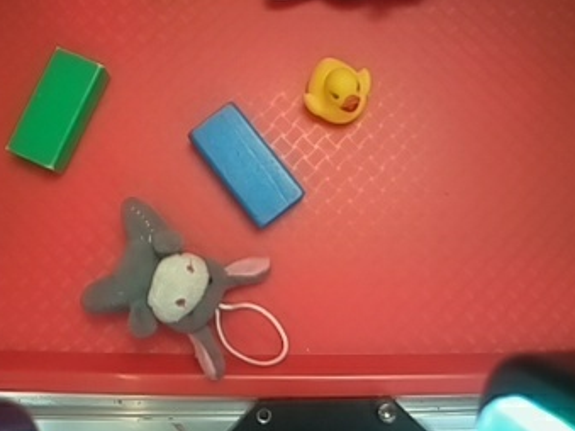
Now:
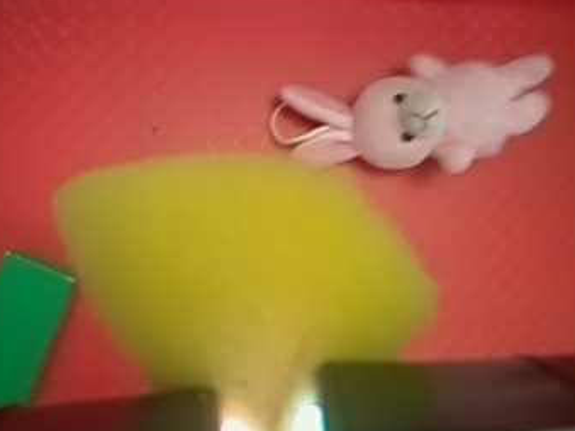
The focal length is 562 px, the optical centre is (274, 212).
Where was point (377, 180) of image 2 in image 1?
[341, 11]
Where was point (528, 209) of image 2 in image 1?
[470, 38]
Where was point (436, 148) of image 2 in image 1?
out of view
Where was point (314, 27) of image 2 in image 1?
out of view
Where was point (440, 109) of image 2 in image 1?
out of view
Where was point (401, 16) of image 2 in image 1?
out of view
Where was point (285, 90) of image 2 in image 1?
out of view
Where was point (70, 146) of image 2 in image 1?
out of view
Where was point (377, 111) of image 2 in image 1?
out of view
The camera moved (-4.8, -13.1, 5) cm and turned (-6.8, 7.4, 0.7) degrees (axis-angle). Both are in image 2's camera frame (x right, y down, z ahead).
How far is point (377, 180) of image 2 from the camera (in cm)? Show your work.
Same point in image 1: (341, 11)
Lens distortion: small
Corrected for the turn = (341, 11) rotated by (6.8, -7.4, -0.7) degrees = (267, -67)
Shift in y = -67 − 180 = -247 px
Pixels from centre = -67 − 212 = -279 px
Depth = (focal length × move down − pixels from centre × move ahead) ÷ shift = (562 × (-13.1) − (-279) × 5) ÷ (-247) = (-7362.2 − (-1395)) ÷ (-247) = -5967.2 ÷ (-247) = 24.2 cm
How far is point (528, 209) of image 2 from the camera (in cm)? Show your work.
Same point in image 1: (470, 38)
Lens distortion: small
Corrected for the turn = (470, 38) rotated by (6.8, -7.4, -0.7) degrees = (396, -32)
Shift in y = -32 − 209 = -241 px
Pixels from centre = -32 − 212 = -244 px
Depth = (focal length × move down − pixels from centre × move ahead) ÷ shift = (562 × (-13.1) − (-244) × 5) ÷ (-241) = (-7362.2 − (-1220)) ÷ (-241) = -6142.2 ÷ (-241) = 25.5 cm
